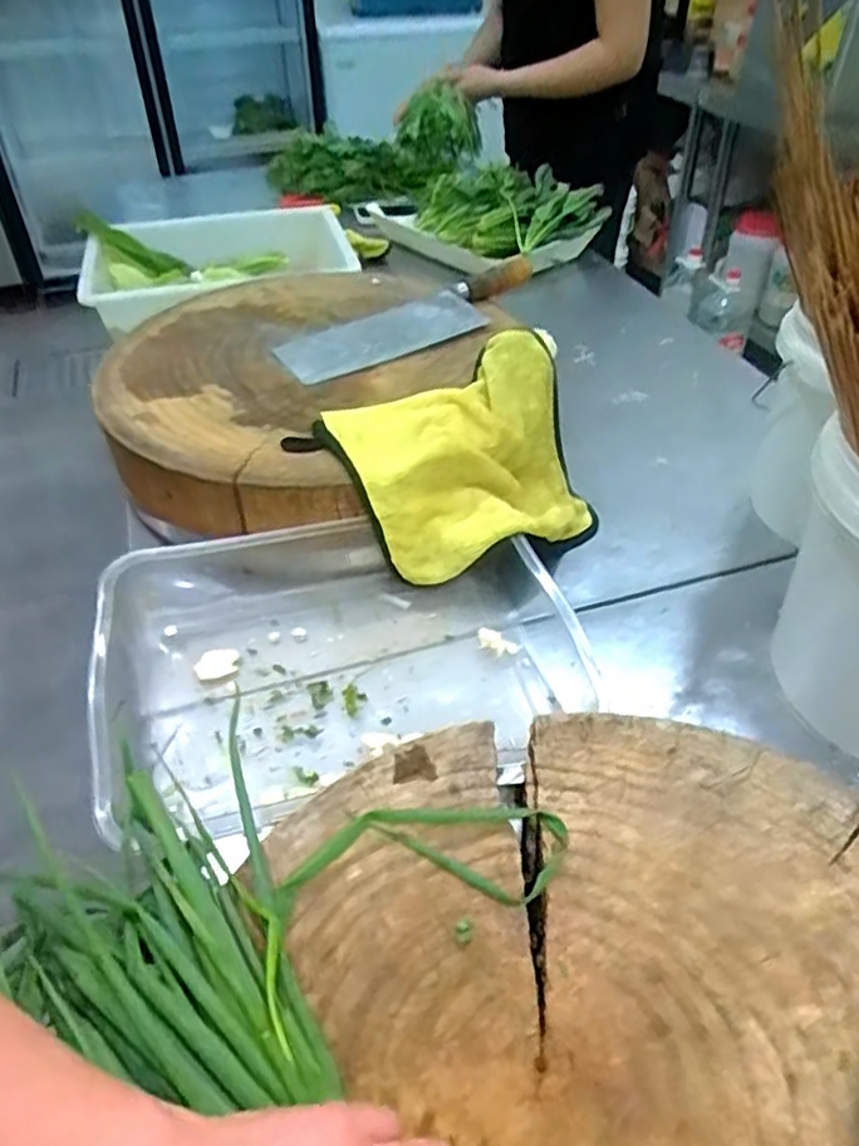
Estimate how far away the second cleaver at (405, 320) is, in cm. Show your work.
Edges: (278, 362), (531, 272)
Physical span ≈ 29.4 cm
Apparent span = √((531 − 278)² + (362 − 272)²) = 269 px
Focal length ≈ 780 px
Depth = focal length × physical span / apparent span = 780 × 29.4 / 269 = 85.2 cm
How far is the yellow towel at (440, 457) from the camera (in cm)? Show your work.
Edges: (284, 450), (542, 332)
Physical span ≈ 25.9 cm
Apparent span = √((542 − 284)² + (450 − 332)²) = 284 px
Depth = focal length × physical span / apparent span = 780 × 25.9 / 284 = 71.1 cm
